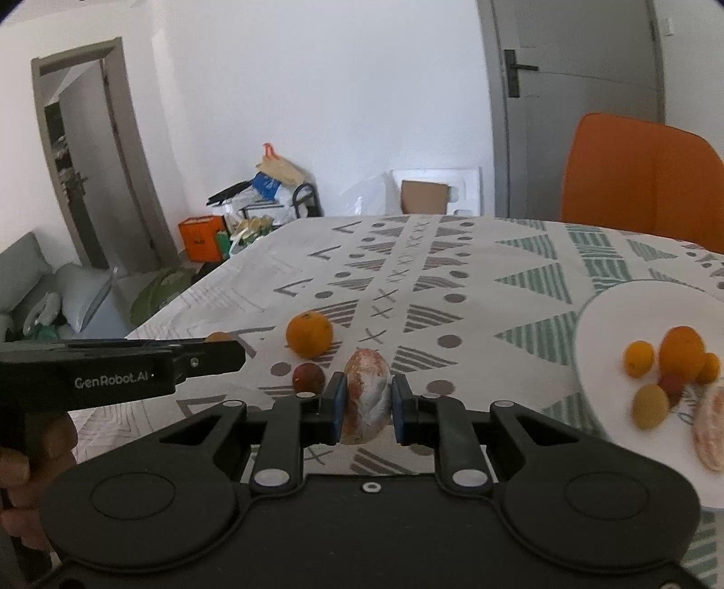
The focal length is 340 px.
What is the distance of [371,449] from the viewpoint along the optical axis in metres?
0.19

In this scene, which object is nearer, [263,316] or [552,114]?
[263,316]

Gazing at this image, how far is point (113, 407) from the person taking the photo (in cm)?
23.5

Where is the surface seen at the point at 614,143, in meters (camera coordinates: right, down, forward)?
(0.487, -0.315, 0.497)

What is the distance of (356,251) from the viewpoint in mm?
420

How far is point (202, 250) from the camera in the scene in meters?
2.33

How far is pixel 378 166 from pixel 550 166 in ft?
2.89

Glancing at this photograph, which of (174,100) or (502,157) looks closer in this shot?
(502,157)

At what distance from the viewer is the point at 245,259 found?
1.516 feet

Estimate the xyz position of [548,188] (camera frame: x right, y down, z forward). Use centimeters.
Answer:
(83.9, -53.1, 139.7)

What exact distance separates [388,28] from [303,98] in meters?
0.61

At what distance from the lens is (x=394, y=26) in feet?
3.99

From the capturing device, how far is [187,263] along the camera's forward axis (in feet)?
8.10

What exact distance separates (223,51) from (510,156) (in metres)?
1.81

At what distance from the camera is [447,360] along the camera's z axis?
0.791ft

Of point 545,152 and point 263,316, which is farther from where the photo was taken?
point 545,152

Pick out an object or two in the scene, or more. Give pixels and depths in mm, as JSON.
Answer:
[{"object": "peeled pomelo segment", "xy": [367, 394], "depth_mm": 116}, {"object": "small dark red fruit", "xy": [309, 378], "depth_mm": 212}, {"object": "white plate", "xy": [602, 335], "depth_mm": 195}]

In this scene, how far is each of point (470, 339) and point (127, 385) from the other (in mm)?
229
